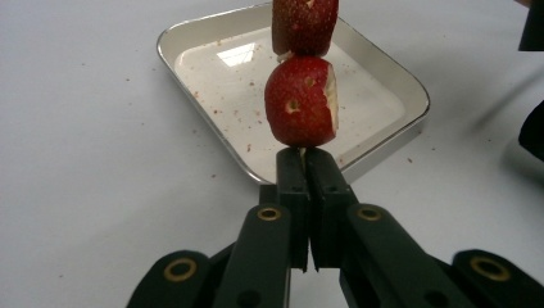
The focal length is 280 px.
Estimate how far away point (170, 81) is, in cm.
18.7
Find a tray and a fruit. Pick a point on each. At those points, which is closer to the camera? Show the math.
Tray: pixel (216, 54), depth ≈ 20.6 cm
Fruit: pixel (300, 103), depth ≈ 8.7 cm
Compare the depths: 8.7 < 20.6
Answer: fruit
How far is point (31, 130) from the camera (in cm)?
15.1
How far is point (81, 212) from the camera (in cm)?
13.1
